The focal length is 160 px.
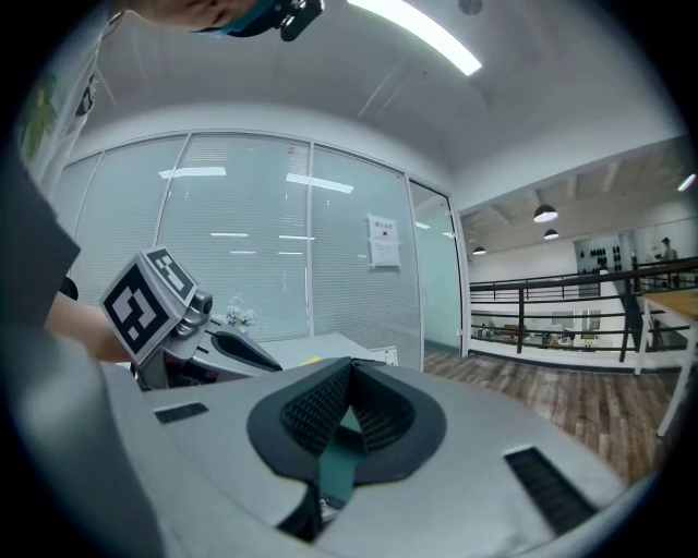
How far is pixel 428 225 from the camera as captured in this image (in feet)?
6.204

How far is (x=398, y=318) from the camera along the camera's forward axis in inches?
58.77

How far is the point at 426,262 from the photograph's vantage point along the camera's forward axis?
1801mm

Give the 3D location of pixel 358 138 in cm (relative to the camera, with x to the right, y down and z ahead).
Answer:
(9.1, -153.4, 151.5)

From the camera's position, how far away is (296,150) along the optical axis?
1.211 meters

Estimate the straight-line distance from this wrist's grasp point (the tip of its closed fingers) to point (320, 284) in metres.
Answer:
1.115

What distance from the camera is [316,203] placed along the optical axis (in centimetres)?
124.7

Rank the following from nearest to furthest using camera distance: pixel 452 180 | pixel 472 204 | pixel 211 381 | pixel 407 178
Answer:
pixel 211 381, pixel 407 178, pixel 472 204, pixel 452 180

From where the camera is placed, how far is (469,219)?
3.660 m

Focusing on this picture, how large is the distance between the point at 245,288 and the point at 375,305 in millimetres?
1014

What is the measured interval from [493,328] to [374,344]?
6.808ft

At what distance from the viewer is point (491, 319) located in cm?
212.3

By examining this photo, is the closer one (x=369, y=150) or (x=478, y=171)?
(x=369, y=150)

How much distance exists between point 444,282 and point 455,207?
4.123 feet

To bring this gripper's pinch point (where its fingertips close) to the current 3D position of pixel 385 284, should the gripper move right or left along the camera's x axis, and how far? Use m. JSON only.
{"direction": "right", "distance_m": 0.327}

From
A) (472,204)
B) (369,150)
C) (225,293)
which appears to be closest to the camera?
(225,293)

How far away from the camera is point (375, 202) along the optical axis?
1.506 metres

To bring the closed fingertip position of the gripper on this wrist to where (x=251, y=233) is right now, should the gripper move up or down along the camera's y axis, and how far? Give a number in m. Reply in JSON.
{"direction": "up", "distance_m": 0.351}

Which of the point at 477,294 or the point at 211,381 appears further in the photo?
the point at 477,294

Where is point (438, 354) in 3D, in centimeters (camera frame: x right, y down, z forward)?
(114.5, 100.8, 185.4)

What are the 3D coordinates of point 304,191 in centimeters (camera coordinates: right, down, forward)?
(-36.4, -68.8, 121.3)

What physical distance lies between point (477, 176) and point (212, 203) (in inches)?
125.68

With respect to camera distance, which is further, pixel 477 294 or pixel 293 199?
pixel 477 294

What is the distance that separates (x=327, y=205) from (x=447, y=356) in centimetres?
238.4

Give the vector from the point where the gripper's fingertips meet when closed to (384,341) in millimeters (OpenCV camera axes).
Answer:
(315, 530, 1293)

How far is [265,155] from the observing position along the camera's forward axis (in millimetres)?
1096

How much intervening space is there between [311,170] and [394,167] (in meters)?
0.998
